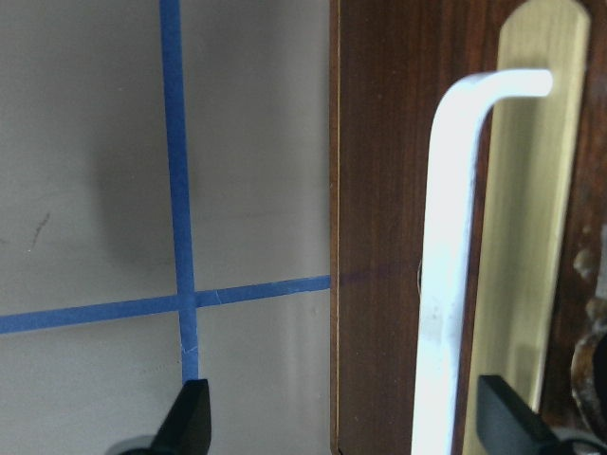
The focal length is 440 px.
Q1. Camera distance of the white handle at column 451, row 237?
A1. About 5.1 in.

